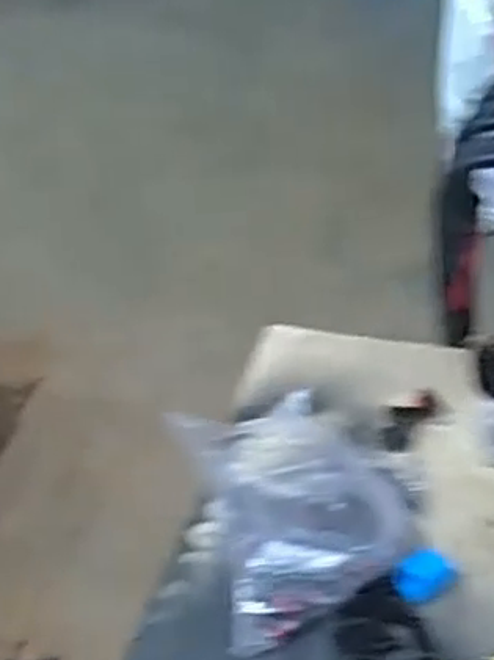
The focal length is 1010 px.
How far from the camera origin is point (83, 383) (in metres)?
2.468

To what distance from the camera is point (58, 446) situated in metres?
2.309

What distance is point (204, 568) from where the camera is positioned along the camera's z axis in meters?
0.956

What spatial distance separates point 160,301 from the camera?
8.759 ft

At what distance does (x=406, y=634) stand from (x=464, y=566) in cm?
10.8

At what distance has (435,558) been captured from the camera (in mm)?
905

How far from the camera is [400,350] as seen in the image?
1.103m

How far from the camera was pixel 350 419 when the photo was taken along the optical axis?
1.105m

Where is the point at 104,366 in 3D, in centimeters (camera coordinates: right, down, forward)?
(-34.6, 9.3, 250.3)

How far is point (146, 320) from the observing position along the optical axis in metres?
2.611

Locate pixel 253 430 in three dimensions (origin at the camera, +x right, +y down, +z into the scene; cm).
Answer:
(0.6, 10.0, 100.3)

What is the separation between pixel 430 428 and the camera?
107.8 cm

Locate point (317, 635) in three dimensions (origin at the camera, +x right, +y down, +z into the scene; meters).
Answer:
(0.062, 0.271, 0.869)
